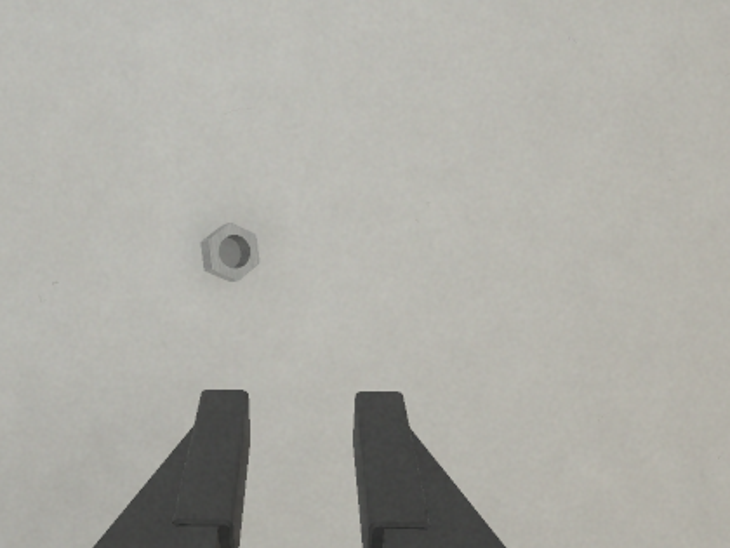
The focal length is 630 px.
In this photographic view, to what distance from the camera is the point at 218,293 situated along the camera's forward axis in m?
0.159

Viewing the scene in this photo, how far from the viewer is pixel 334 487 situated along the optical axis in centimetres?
17.5

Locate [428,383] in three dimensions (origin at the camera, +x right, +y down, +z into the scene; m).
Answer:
(0.018, 0.032, 0.193)

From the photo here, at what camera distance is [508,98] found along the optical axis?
0.217 m

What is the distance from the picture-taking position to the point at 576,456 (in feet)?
0.737

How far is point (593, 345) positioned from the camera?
0.232m

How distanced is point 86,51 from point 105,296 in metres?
0.059

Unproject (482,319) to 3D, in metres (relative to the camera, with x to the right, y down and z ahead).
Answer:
(0.036, 0.014, 0.206)

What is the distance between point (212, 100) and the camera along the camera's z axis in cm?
16.0

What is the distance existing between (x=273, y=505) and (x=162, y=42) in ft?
0.401

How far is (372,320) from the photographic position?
0.184 meters

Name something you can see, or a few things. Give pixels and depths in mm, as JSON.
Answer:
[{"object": "nut", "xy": [245, 253], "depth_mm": 159}]

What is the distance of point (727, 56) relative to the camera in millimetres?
288
